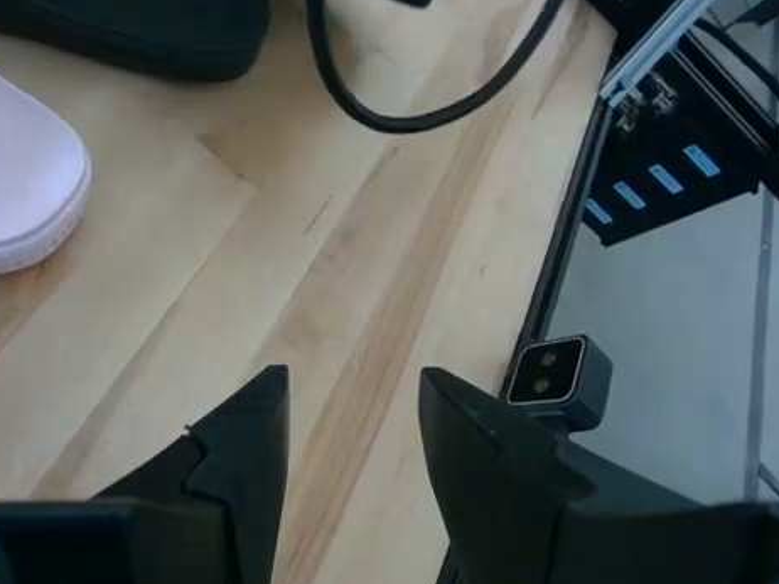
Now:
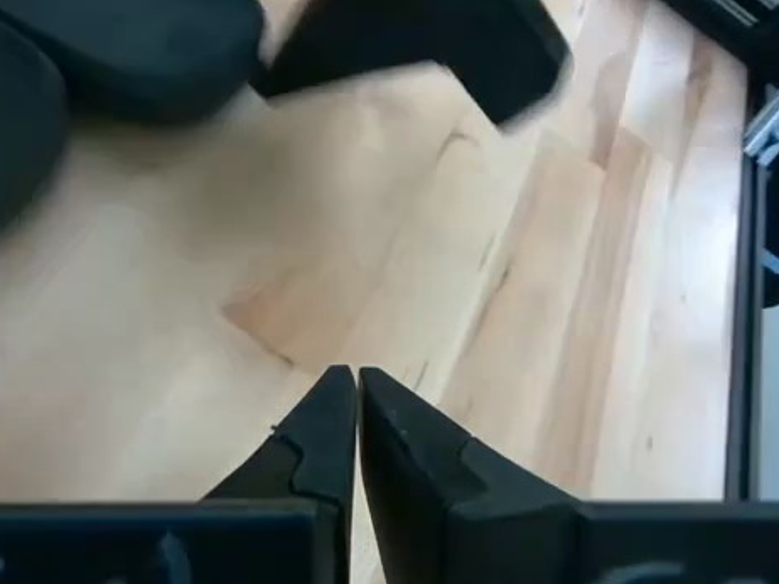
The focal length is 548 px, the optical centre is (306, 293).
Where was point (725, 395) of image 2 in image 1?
[541, 252]
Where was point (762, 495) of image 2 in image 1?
[552, 315]
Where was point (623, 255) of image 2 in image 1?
[487, 150]
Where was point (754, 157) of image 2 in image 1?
[606, 99]
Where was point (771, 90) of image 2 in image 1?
[627, 49]
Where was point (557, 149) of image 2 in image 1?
[451, 68]
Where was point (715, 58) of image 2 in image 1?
[592, 21]
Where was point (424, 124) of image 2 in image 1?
[353, 34]
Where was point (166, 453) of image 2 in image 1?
[154, 223]
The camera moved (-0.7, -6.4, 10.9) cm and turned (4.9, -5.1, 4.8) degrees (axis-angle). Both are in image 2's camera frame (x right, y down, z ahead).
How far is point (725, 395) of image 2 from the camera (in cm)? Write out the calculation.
Same point in image 1: (541, 252)
Lens distortion: small
Corrected for the turn = (541, 252) rotated by (-4.9, 5.1, -4.8) degrees = (597, 276)
Shift in x = 597 − 725 = -128 px
Pixels from centre = 597 − 306 = 291 px
Depth = (focal length × move right − pixels from centre × move ahead) ÷ shift = (548 × (-0.7) − 291 × 10.9) ÷ (-128) = (-383.6 − 3171.9) ÷ (-128) = -3555.5 ÷ (-128) = 27.8 cm
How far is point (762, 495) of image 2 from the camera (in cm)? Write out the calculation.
Same point in image 1: (552, 315)
Lens distortion: small
Corrected for the turn = (552, 315) rotated by (-4.9, 5.1, -4.8) degrees = (618, 340)
Shift in y = 340 − 495 = -155 px
Pixels from centre = 340 − 293 = 47 px
Depth = (focal length × move down − pixels from centre × move ahead) ÷ shift = (548 × (-6.4) − 47 × 10.9) ÷ (-155) = (-3507.2 − 512.3) ÷ (-155) = -4019.5 ÷ (-155) = 25.9 cm
